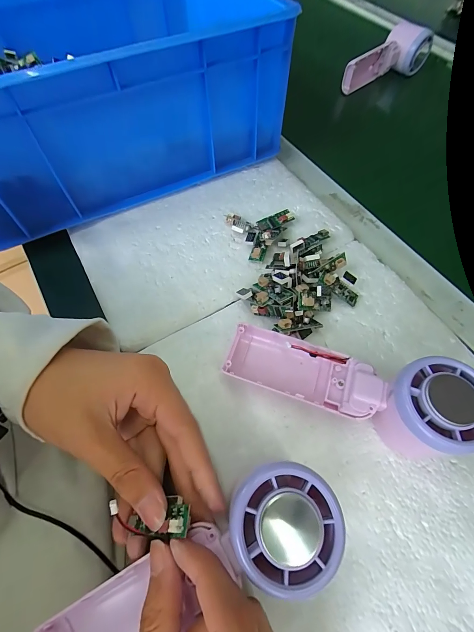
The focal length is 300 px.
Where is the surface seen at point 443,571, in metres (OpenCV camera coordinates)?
(0.126, 0.155, 0.183)

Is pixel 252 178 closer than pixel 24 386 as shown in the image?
No

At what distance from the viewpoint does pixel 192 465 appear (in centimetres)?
17.3

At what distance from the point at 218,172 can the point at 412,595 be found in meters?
0.382

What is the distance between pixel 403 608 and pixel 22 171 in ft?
1.343

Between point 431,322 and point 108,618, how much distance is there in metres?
0.298

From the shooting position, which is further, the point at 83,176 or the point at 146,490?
the point at 83,176

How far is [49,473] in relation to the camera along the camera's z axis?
0.274 meters

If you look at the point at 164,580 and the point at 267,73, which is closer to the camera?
the point at 164,580

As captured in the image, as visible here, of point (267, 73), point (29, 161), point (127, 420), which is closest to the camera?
point (127, 420)

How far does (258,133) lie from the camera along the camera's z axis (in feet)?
1.067

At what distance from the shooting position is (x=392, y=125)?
1.827 ft

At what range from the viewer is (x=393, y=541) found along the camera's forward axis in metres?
0.188

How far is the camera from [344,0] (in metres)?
0.629

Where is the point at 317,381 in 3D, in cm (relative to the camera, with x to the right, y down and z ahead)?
(5.8, 4.7, 21.6)

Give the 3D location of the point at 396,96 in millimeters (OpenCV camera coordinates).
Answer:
(273, -375, 514)

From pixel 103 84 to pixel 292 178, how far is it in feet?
0.673

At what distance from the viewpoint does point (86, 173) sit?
27.9 centimetres

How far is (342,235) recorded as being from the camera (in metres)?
0.303

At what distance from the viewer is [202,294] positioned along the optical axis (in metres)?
0.269

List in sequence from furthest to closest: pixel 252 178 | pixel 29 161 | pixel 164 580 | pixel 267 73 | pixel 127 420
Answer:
1. pixel 252 178
2. pixel 267 73
3. pixel 29 161
4. pixel 127 420
5. pixel 164 580

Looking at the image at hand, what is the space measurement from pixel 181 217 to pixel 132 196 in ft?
0.188

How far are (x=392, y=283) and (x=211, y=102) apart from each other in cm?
23.6
